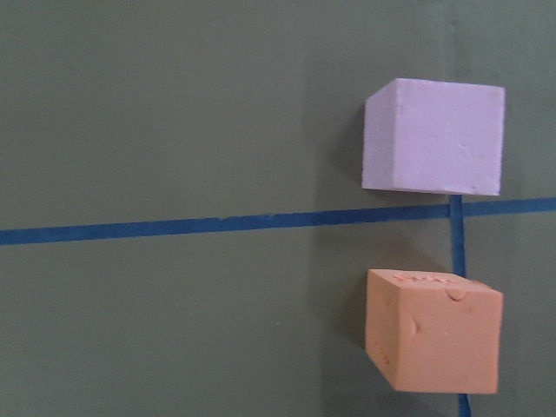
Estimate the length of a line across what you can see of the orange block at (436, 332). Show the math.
Physical size ~ 8.3 cm
Edges: (365, 328), (499, 336)
Apparent size = sqrt((499 - 365)**2 + (336 - 328)**2) = 134 px
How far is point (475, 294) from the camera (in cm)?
22.2
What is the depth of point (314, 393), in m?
0.287
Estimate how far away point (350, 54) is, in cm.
27.5
